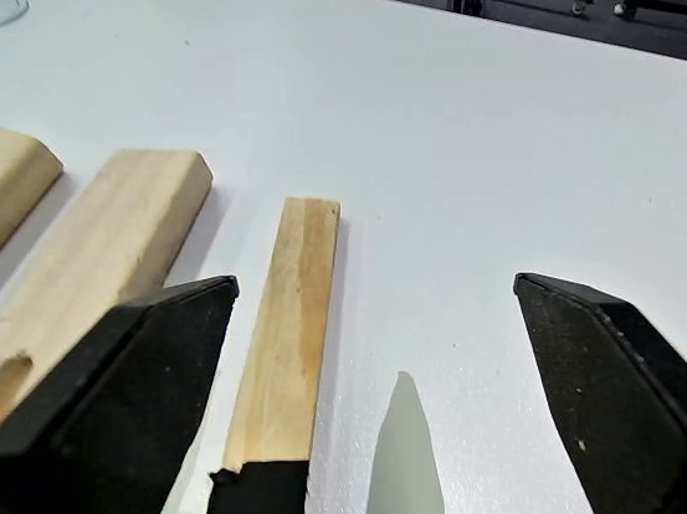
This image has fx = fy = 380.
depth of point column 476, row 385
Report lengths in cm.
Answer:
It's 13.7 cm away.
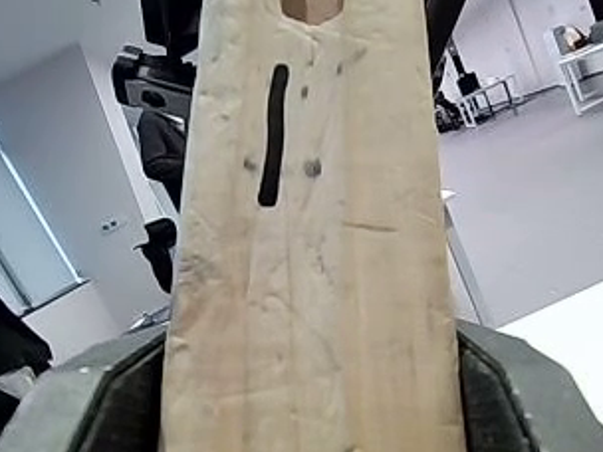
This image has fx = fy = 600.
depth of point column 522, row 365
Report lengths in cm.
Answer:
It's 6.7 cm away.
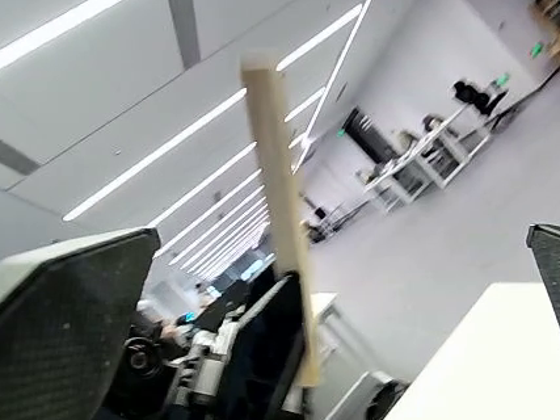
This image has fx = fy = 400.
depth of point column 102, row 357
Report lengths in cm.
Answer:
It's 7.9 cm away.
